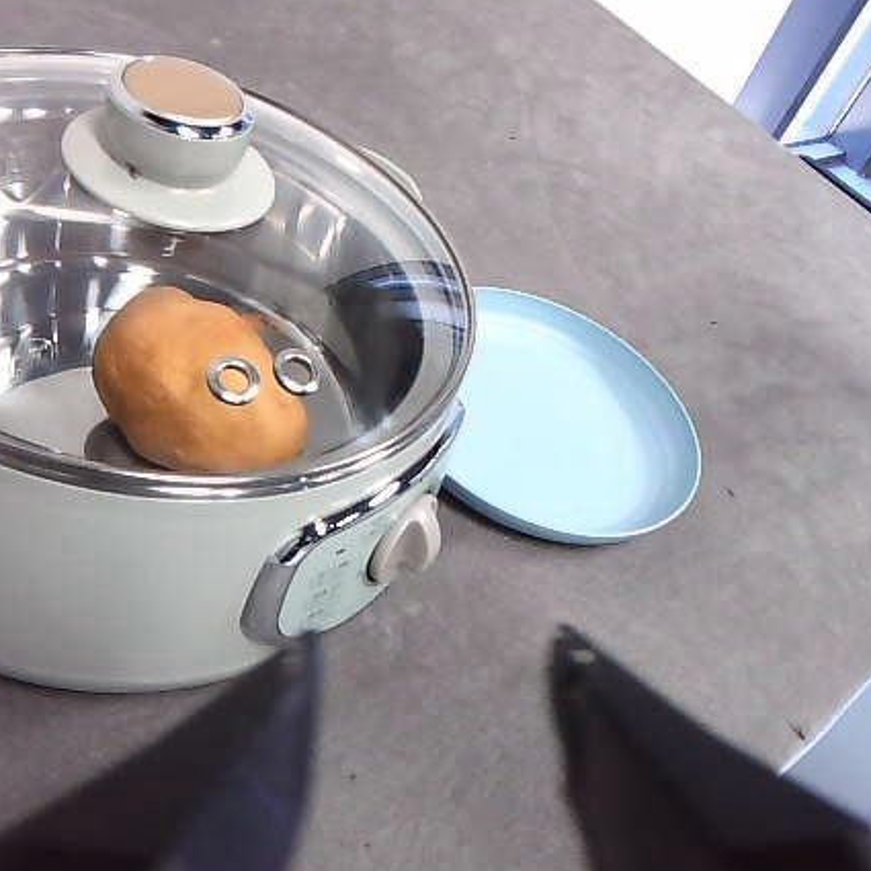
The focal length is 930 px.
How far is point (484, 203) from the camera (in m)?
0.71
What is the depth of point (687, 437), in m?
0.57
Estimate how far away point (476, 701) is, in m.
0.41
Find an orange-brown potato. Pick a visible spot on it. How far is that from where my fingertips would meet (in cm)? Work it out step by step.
Where the fingertips would meet: at (436, 658), depth ~ 13.3 cm
Orange-brown potato: at (197, 380), depth ~ 34.0 cm
Ahead = object depth - fingertip depth = 34.0 - 13.3 = 20.7 cm
Right of the fingertips ~ -8.7 cm
Down from the fingertips ~ -6.0 cm
Distance = sqrt(ahead**2 + right**2 + down**2) = sqrt(20.7**2 + (-8.7)**2 + (-6.0)**2) = 23.2 cm
